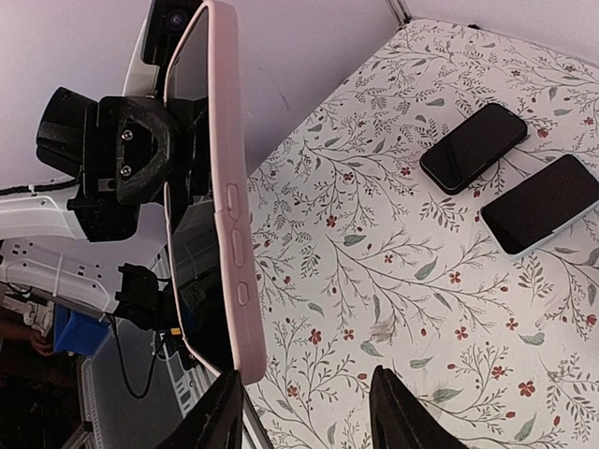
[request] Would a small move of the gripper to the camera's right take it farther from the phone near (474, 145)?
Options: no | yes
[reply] no
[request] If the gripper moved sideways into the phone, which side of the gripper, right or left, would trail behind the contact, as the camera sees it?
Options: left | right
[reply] left
